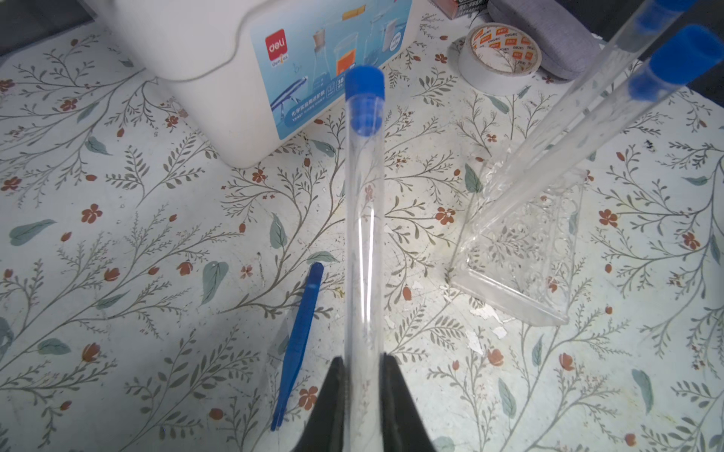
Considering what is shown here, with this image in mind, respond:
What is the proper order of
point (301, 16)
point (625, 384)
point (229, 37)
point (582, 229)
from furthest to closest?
point (582, 229)
point (625, 384)
point (301, 16)
point (229, 37)

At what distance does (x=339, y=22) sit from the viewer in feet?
0.653

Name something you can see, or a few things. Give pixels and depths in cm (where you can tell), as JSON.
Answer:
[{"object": "white box", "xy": [187, 58], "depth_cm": 13.6}, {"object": "clear stand", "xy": [525, 266]}, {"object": "blue tweezers", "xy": [298, 348], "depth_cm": 17.4}, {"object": "clear test tube", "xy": [364, 219]}, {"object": "floral desk", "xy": [137, 274], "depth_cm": 20.4}]

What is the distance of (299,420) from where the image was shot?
0.575ft

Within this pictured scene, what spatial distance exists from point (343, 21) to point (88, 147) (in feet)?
0.871

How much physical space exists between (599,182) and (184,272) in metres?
0.405

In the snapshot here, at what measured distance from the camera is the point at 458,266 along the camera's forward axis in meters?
0.218

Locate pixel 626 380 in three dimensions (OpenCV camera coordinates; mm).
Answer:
(205, 112, 196)

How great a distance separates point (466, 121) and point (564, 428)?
0.881 ft

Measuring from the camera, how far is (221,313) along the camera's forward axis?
19.7 cm

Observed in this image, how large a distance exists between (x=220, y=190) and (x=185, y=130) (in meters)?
0.081

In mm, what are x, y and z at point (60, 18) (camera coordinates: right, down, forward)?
(-377, -243, 317)

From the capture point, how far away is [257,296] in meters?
0.204

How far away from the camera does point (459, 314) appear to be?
0.682 feet

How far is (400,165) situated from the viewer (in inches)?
10.18

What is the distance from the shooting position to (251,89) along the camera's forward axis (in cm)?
18.0

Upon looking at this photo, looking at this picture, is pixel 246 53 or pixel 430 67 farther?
pixel 430 67

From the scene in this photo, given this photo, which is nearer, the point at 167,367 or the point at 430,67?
the point at 167,367
